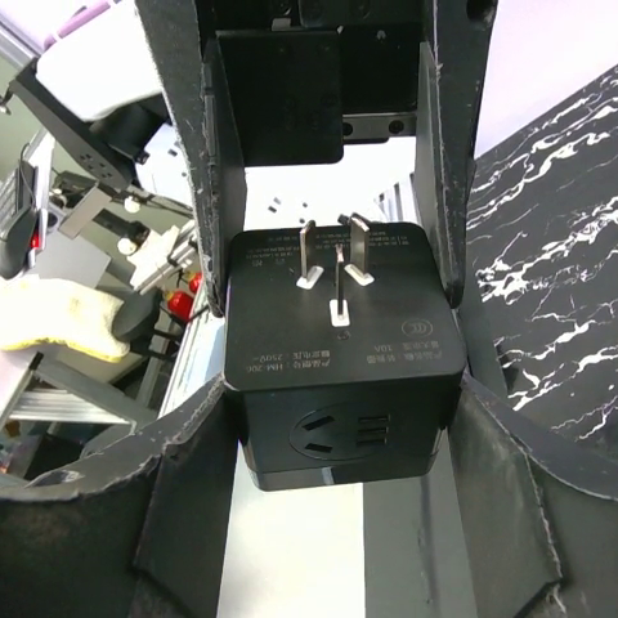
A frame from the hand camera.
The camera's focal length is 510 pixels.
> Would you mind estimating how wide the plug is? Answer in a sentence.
I'd say 0.058 m.
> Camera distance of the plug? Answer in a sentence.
It's 0.122 m away.
